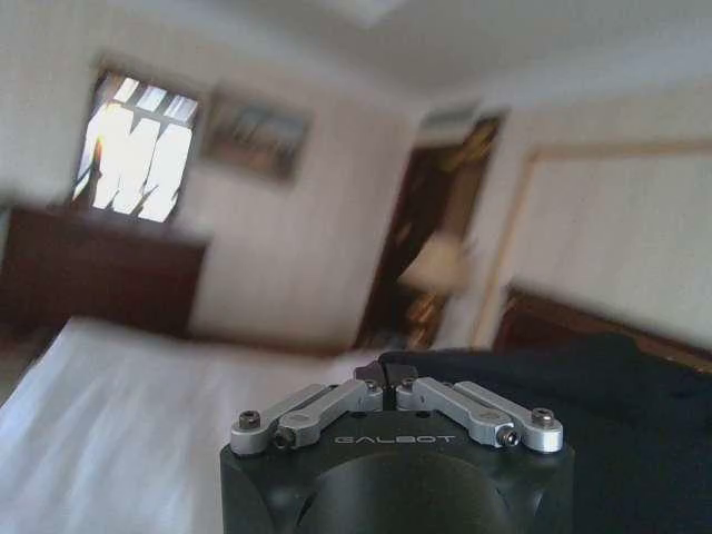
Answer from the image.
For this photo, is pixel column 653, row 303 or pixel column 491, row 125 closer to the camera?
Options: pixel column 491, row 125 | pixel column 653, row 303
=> pixel column 653, row 303
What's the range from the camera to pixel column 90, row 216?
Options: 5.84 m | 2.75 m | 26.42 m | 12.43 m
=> 2.75 m
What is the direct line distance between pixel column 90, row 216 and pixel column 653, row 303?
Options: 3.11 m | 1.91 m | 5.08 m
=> 3.11 m
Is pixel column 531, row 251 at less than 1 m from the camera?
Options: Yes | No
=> No
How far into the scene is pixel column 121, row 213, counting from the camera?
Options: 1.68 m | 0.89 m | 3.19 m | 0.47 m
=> 3.19 m
